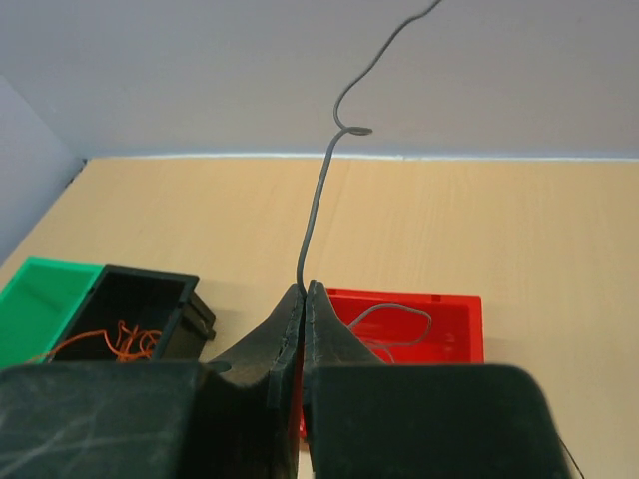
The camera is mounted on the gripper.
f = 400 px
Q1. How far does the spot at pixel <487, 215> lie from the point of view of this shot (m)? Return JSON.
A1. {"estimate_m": 0.452}

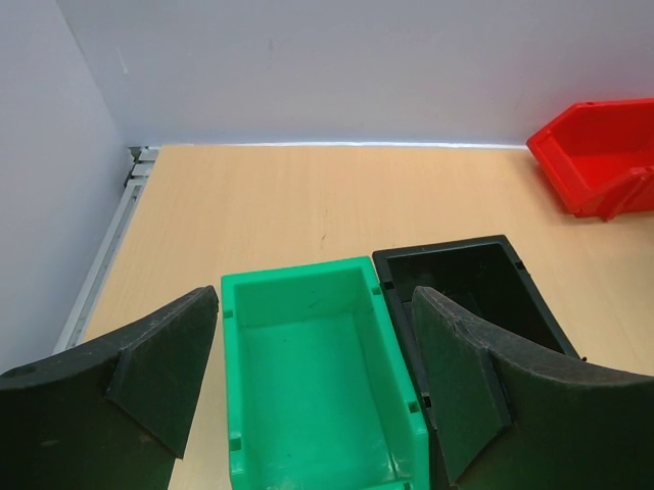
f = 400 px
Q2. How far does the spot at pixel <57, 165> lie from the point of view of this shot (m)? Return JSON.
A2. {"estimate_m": 0.402}

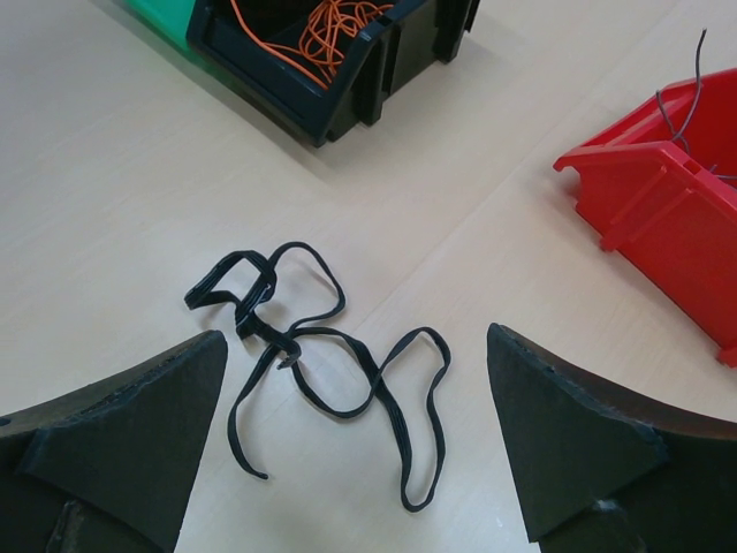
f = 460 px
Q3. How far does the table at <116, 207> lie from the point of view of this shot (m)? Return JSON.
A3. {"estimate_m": 0.269}

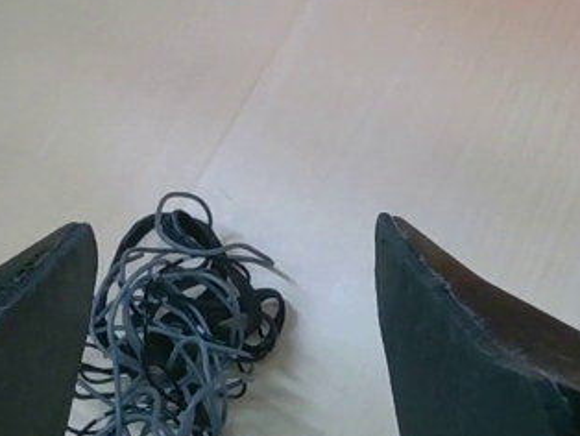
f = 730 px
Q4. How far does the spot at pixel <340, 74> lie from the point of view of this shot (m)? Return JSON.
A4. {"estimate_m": 0.306}

